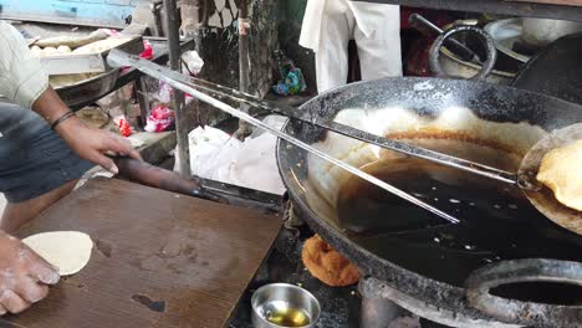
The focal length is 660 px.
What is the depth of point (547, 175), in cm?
95.2
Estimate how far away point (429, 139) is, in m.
1.239
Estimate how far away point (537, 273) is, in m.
0.719
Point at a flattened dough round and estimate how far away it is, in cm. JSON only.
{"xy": [62, 250], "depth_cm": 109.1}
